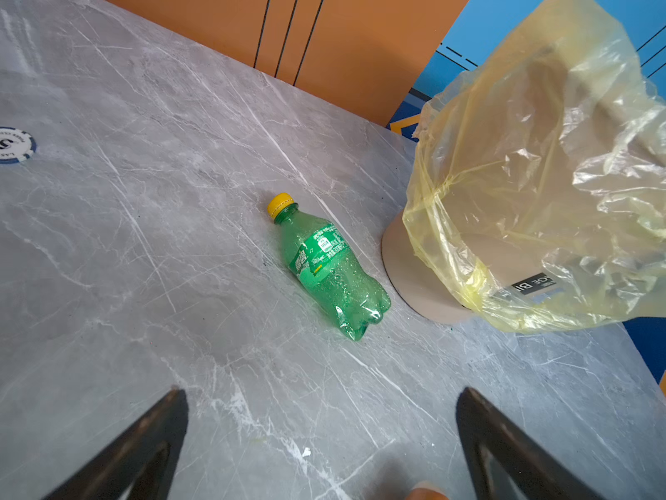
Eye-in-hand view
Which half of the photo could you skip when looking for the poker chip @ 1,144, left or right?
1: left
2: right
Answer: 2: right
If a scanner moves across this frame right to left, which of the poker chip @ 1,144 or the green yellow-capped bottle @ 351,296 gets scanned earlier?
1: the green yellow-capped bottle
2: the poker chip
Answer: 1: the green yellow-capped bottle
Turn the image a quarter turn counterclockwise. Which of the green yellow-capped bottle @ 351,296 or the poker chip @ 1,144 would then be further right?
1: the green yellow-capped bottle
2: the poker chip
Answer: 1: the green yellow-capped bottle
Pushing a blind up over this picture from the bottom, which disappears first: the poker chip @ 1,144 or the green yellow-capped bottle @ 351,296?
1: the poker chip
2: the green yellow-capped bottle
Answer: 2: the green yellow-capped bottle
